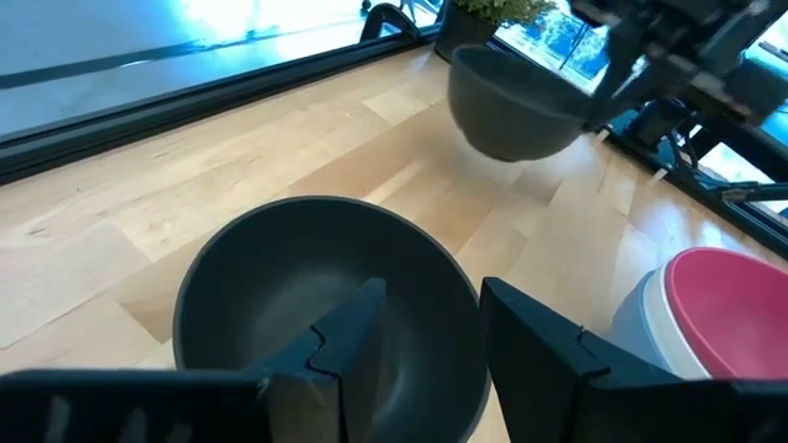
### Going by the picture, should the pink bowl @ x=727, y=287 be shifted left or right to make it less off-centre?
left

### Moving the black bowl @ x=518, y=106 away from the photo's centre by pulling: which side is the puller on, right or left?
right

